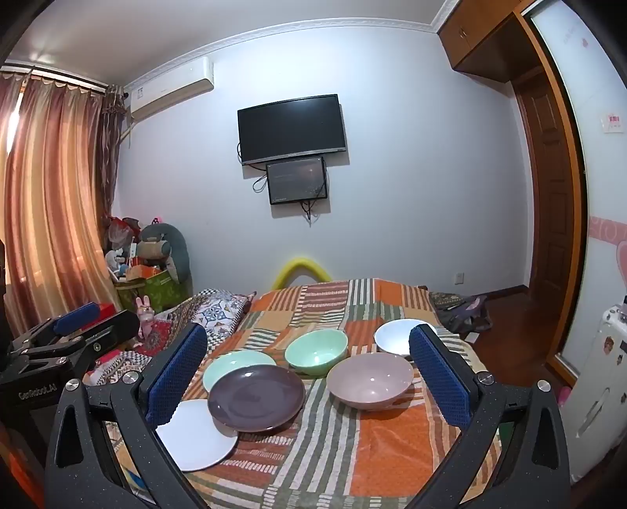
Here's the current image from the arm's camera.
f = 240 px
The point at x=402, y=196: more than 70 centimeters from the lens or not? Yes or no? Yes
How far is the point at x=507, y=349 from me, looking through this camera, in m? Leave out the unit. 1.062
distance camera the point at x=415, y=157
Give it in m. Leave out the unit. 1.485
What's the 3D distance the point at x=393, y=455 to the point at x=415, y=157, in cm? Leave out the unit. 172.0
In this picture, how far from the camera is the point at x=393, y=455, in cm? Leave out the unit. 24.4
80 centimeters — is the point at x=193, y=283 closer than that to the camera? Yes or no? No
